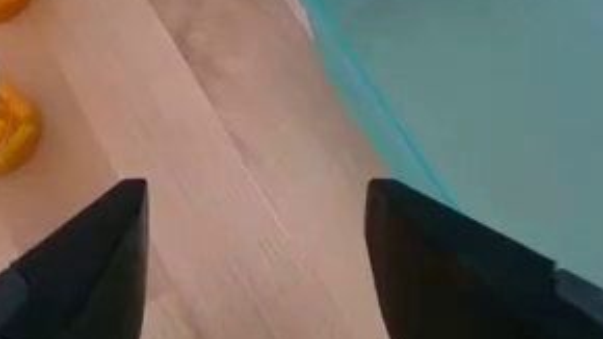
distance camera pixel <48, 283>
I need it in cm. That's 6.8 cm.
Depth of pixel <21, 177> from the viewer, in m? Around 0.247 m.
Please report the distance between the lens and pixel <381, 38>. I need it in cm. It's roughly 26.1 cm from the lens.
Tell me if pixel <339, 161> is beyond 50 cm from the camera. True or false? False
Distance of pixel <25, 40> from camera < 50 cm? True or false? True
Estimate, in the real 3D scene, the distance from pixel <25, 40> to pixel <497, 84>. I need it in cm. Somewhere around 18.4 cm.
